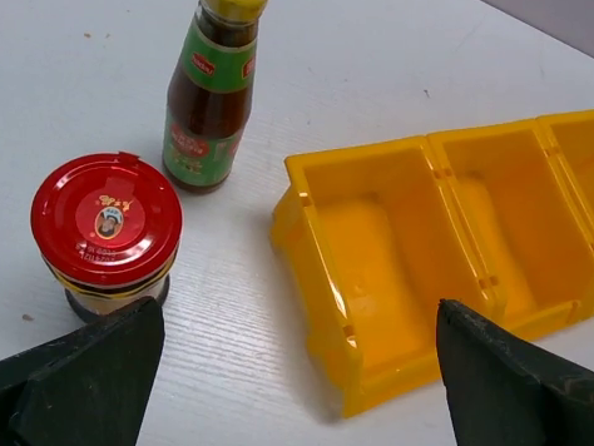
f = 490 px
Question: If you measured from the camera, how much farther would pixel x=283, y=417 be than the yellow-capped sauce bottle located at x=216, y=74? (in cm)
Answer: 7.8 cm

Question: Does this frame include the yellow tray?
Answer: yes

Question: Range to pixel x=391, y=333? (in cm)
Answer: 39.1 cm

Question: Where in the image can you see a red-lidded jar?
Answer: x=108, y=229

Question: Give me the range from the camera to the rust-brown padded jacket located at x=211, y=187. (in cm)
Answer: This image doesn't seem to have a rust-brown padded jacket in it.

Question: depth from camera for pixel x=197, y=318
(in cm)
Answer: 35.5 cm

